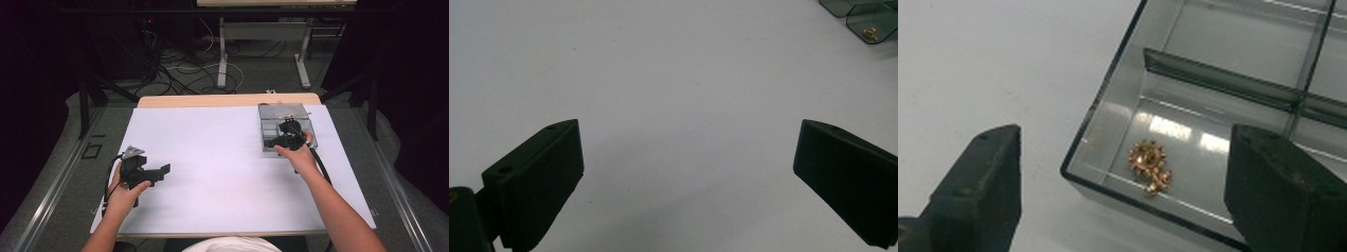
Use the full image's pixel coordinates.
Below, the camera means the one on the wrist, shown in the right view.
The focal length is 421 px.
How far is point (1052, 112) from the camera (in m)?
0.189
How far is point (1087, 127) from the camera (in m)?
0.133
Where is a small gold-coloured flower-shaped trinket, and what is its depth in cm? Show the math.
Location: (1149, 166)
Endpoints: (1139, 144), (1165, 187)
Apparent size = sqrt((1165 - 1139)^2 + (187 - 144)^2) = 50 px
Real size: about 1.9 cm
Depth = focal length * real size / apparent size = 421 * 1.9 / 50 = 16.0 cm
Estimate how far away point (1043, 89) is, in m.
0.194
